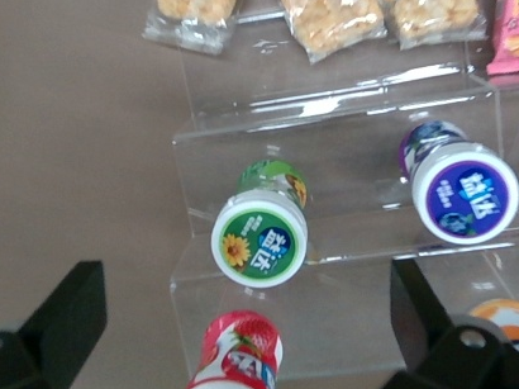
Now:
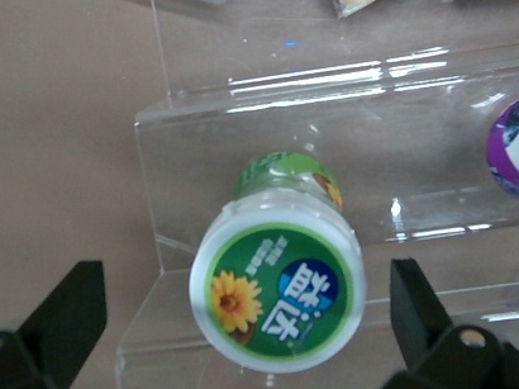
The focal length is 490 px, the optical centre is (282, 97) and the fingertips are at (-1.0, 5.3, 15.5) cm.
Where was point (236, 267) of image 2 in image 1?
[235, 232]
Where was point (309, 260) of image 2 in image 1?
[274, 228]
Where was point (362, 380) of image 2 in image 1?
[313, 293]
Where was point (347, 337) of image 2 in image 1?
[296, 269]
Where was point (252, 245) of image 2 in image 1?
[244, 220]
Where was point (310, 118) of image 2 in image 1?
[287, 135]
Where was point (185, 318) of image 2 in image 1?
[209, 260]
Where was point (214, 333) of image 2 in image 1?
[225, 267]
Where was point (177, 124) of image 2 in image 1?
[200, 141]
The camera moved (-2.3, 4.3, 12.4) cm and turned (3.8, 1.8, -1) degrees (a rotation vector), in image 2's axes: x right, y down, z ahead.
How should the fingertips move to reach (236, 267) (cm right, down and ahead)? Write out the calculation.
Match in image 1: (235, 232)
Lens distortion: small
With the camera's turn undone = (235, 232) rotated by (-3.8, -1.8, 1) degrees = (216, 267)
Shift in x = 216 - 236 = -20 px
Pixels from centre = 216 - 282 = -66 px
Depth = (focal length * move right - pixels from centre * move ahead) / shift = (490 * (-2.3) - (-66) * 12.4) / (-20) = (-1127 - (-818.4)) / (-20) = -308.6 / (-20) = 15.4 cm
Right of the camera = (x - centre x) * depth / focal length = (236 - 282) * 15.4 / 490 = -1.4 cm
Down from the camera = (y - centre y) * depth / focal length = (267 - 97) * 15.4 / 490 = 5.3 cm
From the fingertips = (right, down, depth) - fingertips = (-1.4, 5.3, 15.4) - (-1.0, 5.3, 15.5) = (-0.4, 0.0, -0.1) cm
Would closing now pinch that exact spot? yes
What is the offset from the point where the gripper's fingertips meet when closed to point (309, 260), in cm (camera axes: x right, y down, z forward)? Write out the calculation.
Match in image 1: (274, 228)
Lens distortion: small
With the camera's turn undone = (274, 228) rotated by (-3.8, -1.8, 1) degrees = (256, 263)
Shift in x = 256 - 309 = -53 px
Pixels from centre = 256 - 282 = -26 px
Depth = (focal length * move right - pixels from centre * move ahead) / shift = (490 * (-2.3) - (-26) * 12.4) / (-53) = (-1127 - (-322.4)) / (-53) = -804.6 / (-53) = 15.2 cm
Right of the camera = (x - centre x) * depth / focal length = (309 - 282) * 15.2 / 490 = 0.8 cm
Down from the camera = (y - centre y) * depth / focal length = (260 - 97) * 15.2 / 490 = 5.1 cm
From the fingertips = (right, down, depth) - fingertips = (0.8, 5.1, 15.2) - (-1.0, 5.3, 15.5) = (1.8, -0.2, -0.3) cm
Would closing now pinch that exact spot? yes
